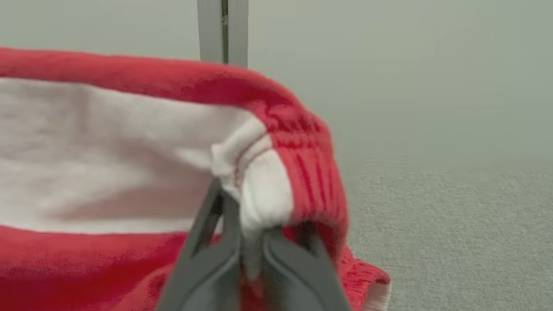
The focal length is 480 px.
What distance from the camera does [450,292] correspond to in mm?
306

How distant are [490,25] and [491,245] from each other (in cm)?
45.8

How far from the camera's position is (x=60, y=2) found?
2.398ft

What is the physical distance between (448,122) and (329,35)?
0.233m

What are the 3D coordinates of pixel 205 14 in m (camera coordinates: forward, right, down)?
(0.727, -0.110, -0.219)

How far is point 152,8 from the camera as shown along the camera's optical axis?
0.725m

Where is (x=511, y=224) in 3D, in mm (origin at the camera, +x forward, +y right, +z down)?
(377, 177, 52)

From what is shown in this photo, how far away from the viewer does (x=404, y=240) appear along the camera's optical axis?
13.68 inches

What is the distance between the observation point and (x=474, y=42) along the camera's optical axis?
0.715 m

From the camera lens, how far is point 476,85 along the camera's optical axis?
743 mm

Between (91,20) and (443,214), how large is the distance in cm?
61.6

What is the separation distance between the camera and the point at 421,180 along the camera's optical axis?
435 mm

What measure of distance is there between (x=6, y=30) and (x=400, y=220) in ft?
2.358

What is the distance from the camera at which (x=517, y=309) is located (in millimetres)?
297

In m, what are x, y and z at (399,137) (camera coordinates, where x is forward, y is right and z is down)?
(0.789, 0.196, -0.029)

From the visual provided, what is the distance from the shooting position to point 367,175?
17.09 inches
